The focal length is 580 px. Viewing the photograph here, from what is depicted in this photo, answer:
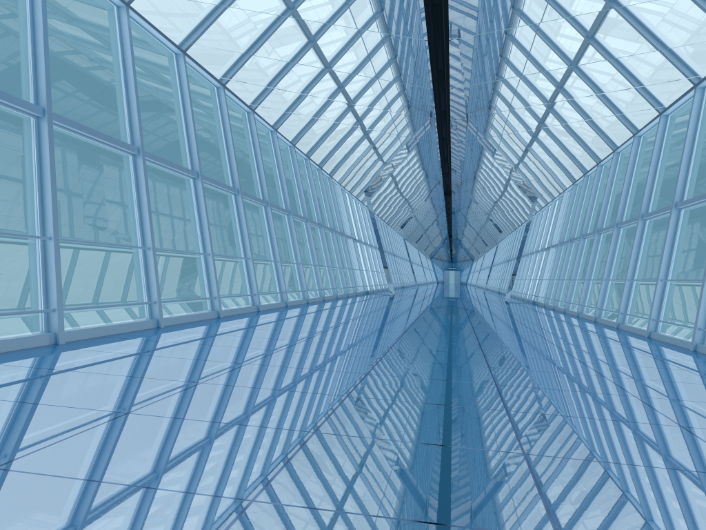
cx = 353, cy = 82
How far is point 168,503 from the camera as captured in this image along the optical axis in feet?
6.39

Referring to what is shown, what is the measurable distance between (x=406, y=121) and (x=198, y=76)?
100ft

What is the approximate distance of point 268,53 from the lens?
9.47 metres

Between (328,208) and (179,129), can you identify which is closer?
(328,208)

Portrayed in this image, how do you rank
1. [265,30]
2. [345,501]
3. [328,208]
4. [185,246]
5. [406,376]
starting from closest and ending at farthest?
[345,501]
[406,376]
[265,30]
[328,208]
[185,246]

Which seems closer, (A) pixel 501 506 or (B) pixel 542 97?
(A) pixel 501 506

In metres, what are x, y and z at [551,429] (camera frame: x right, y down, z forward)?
(1.10, 1.91, 3.23)

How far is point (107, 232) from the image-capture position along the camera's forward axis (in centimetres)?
3646

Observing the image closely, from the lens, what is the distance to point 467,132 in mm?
11928

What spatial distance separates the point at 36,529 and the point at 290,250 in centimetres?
2698

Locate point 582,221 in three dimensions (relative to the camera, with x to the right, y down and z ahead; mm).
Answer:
(12059, 7266, 30707)

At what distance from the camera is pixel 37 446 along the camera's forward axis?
2463 mm

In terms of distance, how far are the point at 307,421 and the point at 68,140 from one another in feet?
145

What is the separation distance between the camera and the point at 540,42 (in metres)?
7.71

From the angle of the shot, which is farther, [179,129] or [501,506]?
[179,129]

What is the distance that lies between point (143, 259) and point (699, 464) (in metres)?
6.49

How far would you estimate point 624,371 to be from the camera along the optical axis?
222 inches

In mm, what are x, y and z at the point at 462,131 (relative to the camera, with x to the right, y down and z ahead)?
(2212, 982, 11817)

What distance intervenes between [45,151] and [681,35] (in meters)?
8.24

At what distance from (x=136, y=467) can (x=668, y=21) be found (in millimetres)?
7675

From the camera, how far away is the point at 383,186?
2255 centimetres

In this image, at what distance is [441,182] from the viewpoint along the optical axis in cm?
1796

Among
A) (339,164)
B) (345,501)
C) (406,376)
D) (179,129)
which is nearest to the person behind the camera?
(345,501)
